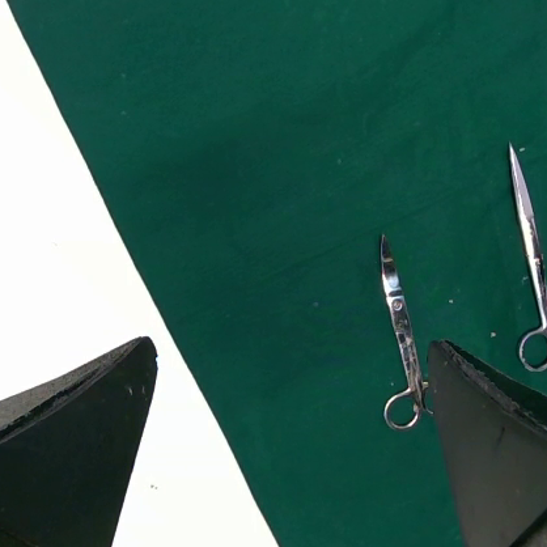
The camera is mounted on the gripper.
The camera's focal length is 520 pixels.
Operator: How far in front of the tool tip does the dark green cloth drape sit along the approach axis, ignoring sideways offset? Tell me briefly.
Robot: 6.7 inches in the pointing direction.
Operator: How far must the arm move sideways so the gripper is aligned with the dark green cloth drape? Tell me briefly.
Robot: It comes to 0.8 inches to the left.
